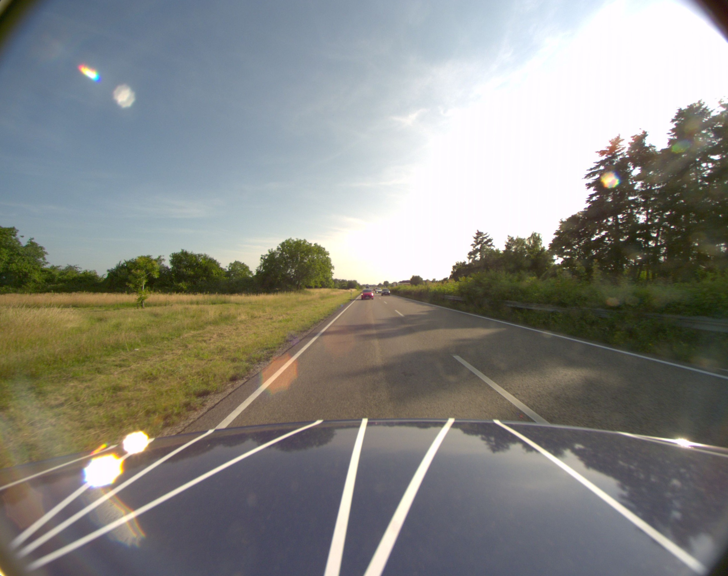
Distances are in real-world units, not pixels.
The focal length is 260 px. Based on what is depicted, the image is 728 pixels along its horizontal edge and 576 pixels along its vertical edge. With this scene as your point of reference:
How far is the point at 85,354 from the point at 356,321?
9.14 meters

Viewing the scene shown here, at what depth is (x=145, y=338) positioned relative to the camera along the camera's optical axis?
8.49 metres

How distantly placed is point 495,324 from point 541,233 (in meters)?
43.6

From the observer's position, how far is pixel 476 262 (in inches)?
2517

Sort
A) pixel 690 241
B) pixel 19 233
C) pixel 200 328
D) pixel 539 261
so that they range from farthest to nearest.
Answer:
pixel 19 233, pixel 539 261, pixel 690 241, pixel 200 328

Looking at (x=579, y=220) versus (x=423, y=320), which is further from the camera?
(x=579, y=220)

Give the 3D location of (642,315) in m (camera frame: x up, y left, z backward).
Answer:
(-0.58, -6.68, -6.17)

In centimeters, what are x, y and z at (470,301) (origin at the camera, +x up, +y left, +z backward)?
(-63, -644, -1560)

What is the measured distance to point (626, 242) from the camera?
25889mm

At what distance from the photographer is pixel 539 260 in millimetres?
38975

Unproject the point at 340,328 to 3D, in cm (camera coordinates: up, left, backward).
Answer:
(-160, 107, -1100)

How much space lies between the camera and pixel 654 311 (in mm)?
5877

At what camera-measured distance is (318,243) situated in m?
49.4

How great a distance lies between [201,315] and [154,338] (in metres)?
5.56

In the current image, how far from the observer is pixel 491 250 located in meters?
63.1

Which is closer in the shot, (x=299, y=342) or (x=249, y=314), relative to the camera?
(x=299, y=342)

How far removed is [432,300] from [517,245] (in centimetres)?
3190

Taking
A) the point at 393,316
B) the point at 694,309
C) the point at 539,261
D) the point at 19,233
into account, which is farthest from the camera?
the point at 19,233

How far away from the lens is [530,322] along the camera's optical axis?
9.56 m

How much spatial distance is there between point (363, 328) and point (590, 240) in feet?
104

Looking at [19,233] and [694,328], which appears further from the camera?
[19,233]

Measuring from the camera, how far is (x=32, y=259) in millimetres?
42166

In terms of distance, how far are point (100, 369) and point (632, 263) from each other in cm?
3960
